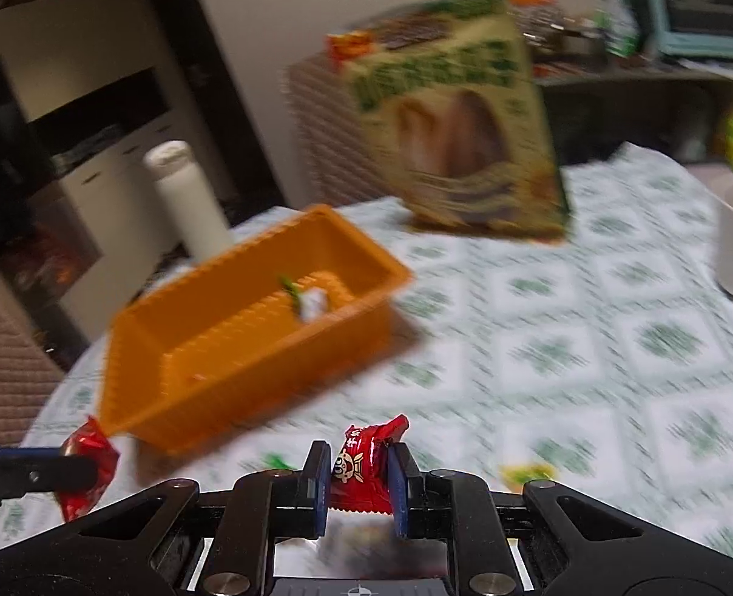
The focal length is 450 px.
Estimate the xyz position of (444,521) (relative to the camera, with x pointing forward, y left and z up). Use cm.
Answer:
(8.7, -1.7, -4.7)

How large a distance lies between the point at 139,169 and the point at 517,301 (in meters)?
2.705

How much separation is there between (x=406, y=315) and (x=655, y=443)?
0.783 feet

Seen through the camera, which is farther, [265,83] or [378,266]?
[265,83]

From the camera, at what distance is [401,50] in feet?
1.227

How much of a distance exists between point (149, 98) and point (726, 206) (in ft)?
10.529

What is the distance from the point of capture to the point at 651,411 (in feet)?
0.814

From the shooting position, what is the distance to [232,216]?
3.094 m

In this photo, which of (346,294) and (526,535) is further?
(346,294)

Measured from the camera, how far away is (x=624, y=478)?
0.220 metres

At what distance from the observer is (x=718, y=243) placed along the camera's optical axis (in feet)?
0.977

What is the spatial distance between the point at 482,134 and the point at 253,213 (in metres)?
2.776

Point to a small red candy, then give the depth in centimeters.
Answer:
(363, 464), 12.9 centimeters

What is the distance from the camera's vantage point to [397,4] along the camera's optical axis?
1094 millimetres

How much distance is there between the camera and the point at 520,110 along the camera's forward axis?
14.07 inches

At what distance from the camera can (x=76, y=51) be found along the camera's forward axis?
6.424ft

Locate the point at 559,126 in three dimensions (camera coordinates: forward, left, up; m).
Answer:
(1.199, -0.571, 0.521)

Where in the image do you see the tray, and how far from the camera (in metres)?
(263,361), 0.315 metres

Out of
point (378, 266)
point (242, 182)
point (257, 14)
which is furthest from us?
point (242, 182)
